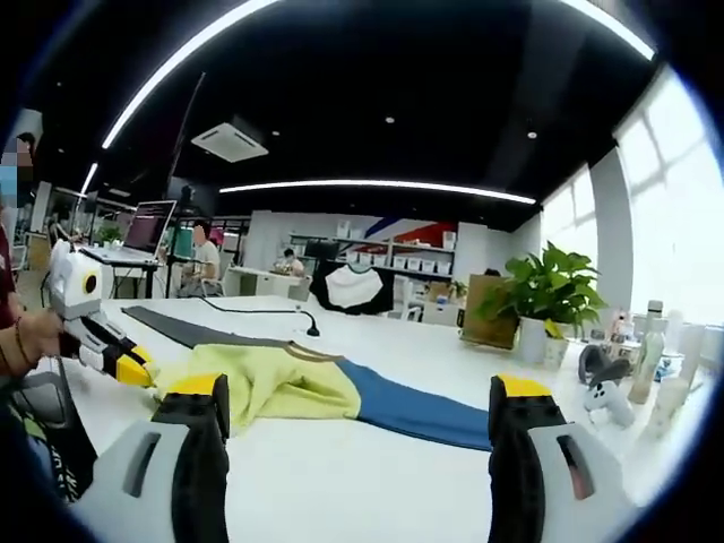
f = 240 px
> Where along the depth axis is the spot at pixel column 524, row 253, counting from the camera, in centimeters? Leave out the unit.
395.3
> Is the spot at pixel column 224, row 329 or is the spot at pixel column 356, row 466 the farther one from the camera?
spot at pixel column 224, row 329
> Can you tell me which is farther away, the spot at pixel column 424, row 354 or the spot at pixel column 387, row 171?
spot at pixel column 387, row 171
